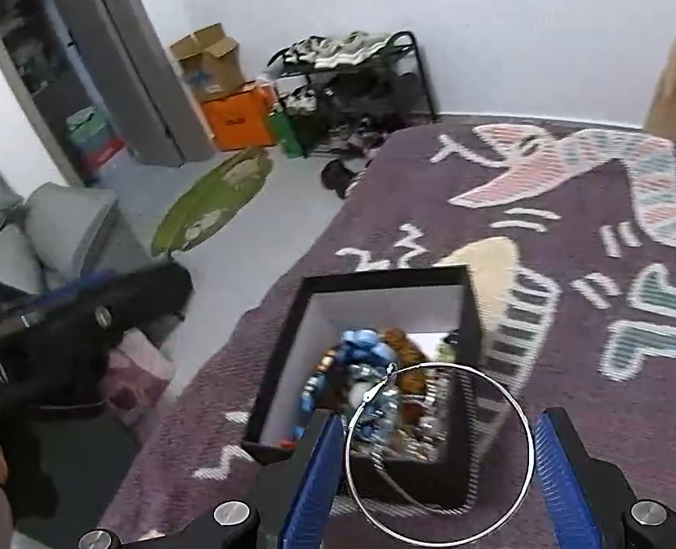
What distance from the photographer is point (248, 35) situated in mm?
2142

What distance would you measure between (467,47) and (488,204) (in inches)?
58.78

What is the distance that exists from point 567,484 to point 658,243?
0.932 ft

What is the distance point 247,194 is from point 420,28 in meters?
1.06

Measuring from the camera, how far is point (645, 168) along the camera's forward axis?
0.32 m

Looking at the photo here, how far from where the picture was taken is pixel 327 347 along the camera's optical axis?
0.30m

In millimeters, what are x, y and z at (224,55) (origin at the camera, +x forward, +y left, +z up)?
(2220, 613, 1092)

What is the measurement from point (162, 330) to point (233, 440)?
4.844 ft

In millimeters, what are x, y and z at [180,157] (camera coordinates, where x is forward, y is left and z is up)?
(2848, 1007, 725)

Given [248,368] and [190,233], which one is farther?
[190,233]

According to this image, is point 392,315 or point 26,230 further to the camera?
point 26,230

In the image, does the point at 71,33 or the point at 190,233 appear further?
the point at 71,33

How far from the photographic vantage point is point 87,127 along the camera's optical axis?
311.5cm

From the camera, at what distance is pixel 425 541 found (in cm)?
21.2

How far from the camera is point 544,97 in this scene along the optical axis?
1.58 m

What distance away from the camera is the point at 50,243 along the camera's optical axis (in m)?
1.44

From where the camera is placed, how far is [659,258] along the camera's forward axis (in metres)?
0.27

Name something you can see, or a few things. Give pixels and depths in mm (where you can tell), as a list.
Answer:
- large silver hoop earring [511, 512]
- box [288, 356]: 271 mm
